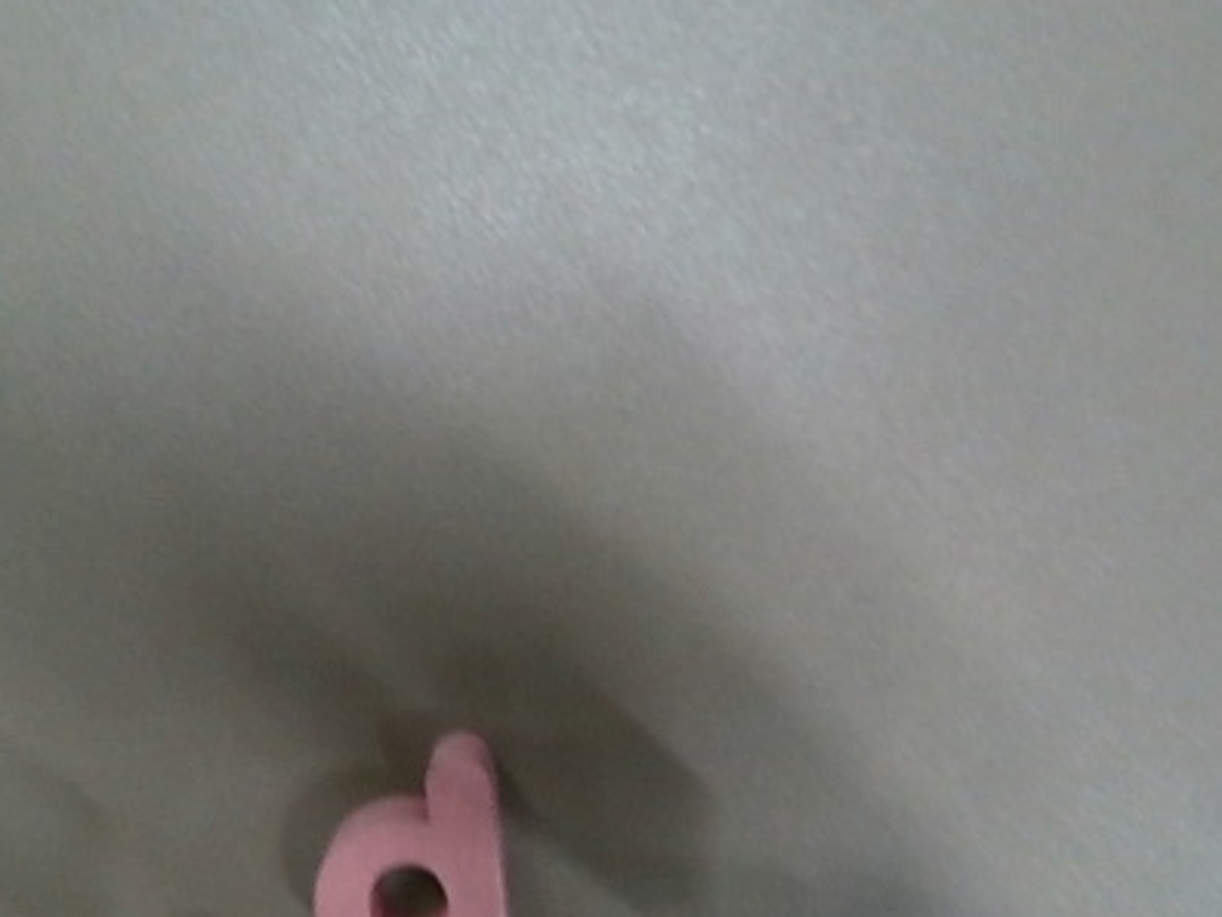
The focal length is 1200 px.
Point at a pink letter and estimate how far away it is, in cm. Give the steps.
Location: (430, 850)
Edge pixels: (319, 871), (500, 858)
Size in pixels = √((500 − 319)² + (871 − 858)²) = 181 px
Physical size ≈ 2.4 cm
Distance from the camera = focal length × physical size / size in pixels = 1200 × 2.4 / 181 = 15.9 cm
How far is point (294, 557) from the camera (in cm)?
15.6
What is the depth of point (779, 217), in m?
0.151
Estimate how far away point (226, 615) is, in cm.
15.7
